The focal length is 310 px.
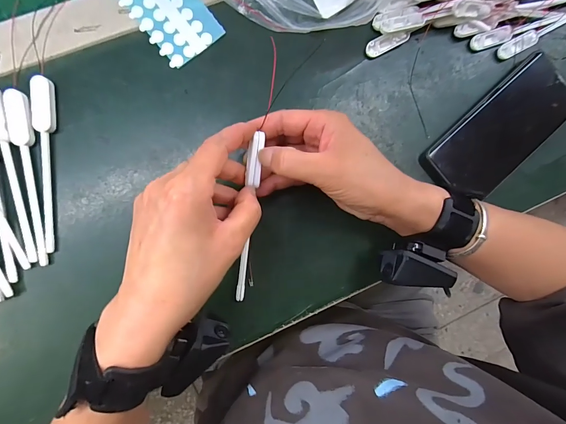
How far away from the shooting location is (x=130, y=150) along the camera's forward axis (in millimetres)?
292

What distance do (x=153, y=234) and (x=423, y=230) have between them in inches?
7.82

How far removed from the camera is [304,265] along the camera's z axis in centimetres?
30.3

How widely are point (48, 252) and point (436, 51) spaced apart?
0.406 m

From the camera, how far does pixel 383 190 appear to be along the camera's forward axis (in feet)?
0.754

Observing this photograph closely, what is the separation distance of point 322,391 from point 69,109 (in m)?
0.326

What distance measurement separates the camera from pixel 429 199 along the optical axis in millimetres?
236

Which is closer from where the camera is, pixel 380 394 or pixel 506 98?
pixel 380 394

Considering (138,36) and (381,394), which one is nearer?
(381,394)

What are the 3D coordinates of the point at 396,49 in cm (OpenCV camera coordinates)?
(11.2, -15.9, 30.6)

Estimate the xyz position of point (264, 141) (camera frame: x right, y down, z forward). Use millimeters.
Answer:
(-14, -56, 250)

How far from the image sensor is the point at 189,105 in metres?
0.294

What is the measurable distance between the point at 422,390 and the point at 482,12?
34.6 cm

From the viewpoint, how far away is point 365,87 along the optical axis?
0.305 meters

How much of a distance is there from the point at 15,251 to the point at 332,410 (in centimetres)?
29.3

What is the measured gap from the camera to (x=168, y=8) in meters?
0.290

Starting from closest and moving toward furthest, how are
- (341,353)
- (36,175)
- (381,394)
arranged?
(381,394) → (36,175) → (341,353)

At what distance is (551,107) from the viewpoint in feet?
0.992

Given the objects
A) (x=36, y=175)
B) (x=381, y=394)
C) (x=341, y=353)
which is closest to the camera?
(x=381, y=394)

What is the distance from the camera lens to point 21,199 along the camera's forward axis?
0.904ft

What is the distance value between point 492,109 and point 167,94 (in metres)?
0.313

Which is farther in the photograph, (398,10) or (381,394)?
(398,10)

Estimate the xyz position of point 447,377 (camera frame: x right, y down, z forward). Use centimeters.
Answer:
(13.7, 13.8, 24.7)
